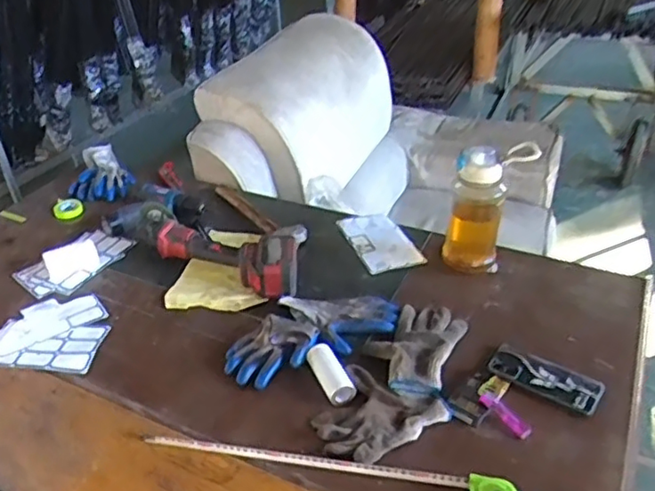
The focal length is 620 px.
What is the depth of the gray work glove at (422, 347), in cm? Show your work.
Edge pixels: (363, 346), (455, 346)
True size: about 15.1 cm
Apparent size = 455 - 363 = 92 px
Depth = focal length * true size / apparent size = 620 * 15.1 / 92 = 101.8 cm
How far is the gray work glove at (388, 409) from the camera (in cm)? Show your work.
Edge pixels: (346, 369), (451, 414)
True size: about 16.6 cm
Apparent size = sqrt((451 - 346)^2 + (414 - 369)^2) = 114 px
Depth = focal length * true size / apparent size = 620 * 16.6 / 114 = 90.3 cm
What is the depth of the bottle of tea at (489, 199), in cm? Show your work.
Edge pixels: (519, 143), (469, 273)
True size: about 25.3 cm
Apparent size = sqrt((519 - 469)^2 + (273 - 143)^2) = 139 px
Depth = focal length * true size / apparent size = 620 * 25.3 / 139 = 112.8 cm
